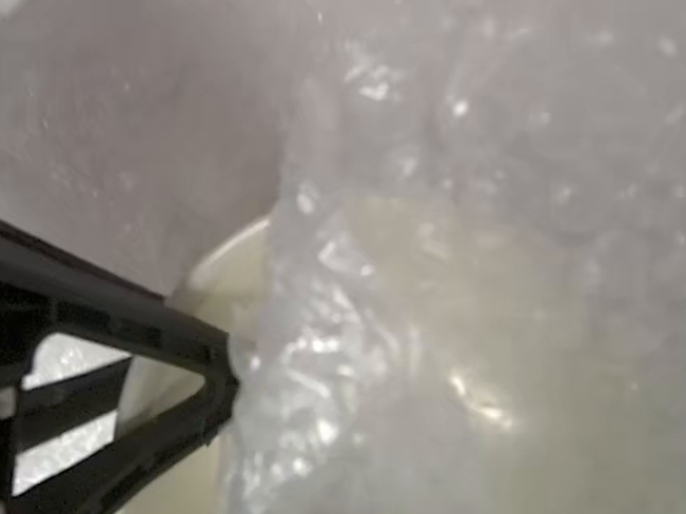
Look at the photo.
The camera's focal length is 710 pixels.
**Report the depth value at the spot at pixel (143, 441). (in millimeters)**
151

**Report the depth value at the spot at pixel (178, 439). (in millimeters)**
156

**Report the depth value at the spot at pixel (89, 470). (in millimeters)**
143

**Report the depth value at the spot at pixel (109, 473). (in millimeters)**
143

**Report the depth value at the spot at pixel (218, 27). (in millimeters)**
226

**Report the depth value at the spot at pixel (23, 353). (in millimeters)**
117

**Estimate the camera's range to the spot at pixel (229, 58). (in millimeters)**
224

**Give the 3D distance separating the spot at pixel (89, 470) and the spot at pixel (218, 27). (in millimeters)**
139

